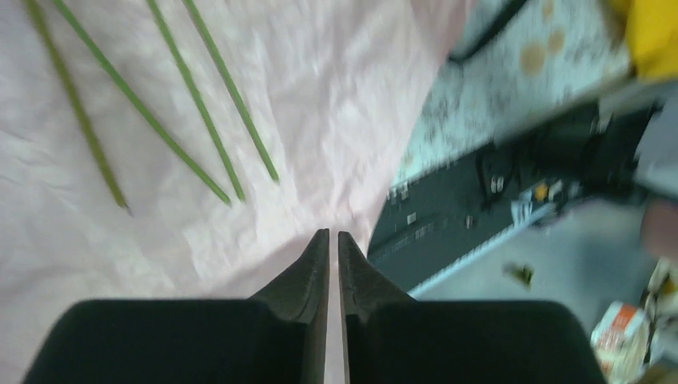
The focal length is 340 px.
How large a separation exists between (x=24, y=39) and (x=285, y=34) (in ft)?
0.539

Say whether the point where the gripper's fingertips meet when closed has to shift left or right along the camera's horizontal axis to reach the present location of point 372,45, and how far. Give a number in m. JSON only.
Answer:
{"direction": "right", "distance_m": 0.029}

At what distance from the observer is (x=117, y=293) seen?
0.264 metres

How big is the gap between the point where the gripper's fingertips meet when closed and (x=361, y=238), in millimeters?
181

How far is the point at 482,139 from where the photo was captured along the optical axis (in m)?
0.378

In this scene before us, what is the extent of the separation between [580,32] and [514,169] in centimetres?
18.2

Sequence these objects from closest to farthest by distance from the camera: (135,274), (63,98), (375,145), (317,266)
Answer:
1. (317,266)
2. (63,98)
3. (135,274)
4. (375,145)

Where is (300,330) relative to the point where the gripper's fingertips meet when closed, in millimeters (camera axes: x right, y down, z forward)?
(-3, -2, -106)

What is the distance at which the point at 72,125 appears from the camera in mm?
231

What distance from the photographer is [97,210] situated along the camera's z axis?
0.814ft

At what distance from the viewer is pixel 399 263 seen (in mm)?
365

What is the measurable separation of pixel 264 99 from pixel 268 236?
0.381 feet

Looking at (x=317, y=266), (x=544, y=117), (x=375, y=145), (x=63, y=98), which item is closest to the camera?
(x=317, y=266)

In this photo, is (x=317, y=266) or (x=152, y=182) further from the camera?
(x=152, y=182)

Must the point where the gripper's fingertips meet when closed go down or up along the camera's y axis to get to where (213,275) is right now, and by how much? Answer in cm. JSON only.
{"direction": "down", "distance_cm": 4.9}

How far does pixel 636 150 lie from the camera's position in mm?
282

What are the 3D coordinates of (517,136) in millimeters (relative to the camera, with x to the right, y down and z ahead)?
(203, -68, 391)

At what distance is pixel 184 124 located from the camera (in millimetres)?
258

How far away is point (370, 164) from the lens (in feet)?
1.045

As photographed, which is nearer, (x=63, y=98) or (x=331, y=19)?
(x=63, y=98)

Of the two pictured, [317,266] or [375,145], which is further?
[375,145]

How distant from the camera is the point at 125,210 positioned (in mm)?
255

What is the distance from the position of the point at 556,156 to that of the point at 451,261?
0.160m

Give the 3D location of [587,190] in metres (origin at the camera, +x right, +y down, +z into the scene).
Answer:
(0.246, -0.006, 0.340)

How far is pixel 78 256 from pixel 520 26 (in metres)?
0.461

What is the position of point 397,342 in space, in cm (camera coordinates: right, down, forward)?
(0.5, 1.3, 3.1)

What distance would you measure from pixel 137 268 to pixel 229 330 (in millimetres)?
282
